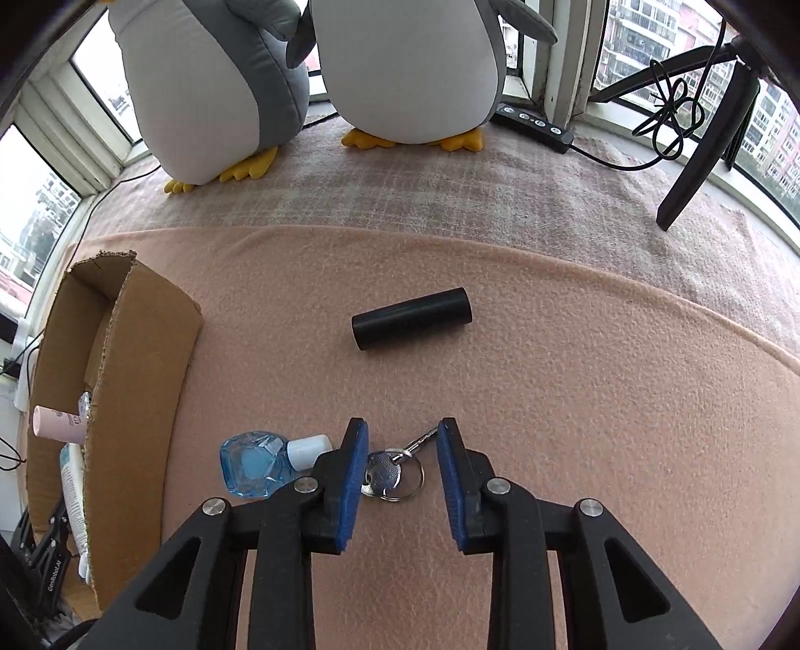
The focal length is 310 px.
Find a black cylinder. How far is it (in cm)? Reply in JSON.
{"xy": [413, 317], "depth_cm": 13.1}
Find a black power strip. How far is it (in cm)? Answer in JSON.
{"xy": [535, 125], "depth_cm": 17.5}
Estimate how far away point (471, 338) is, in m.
0.139
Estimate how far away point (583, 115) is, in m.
0.177
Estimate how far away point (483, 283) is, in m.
0.147
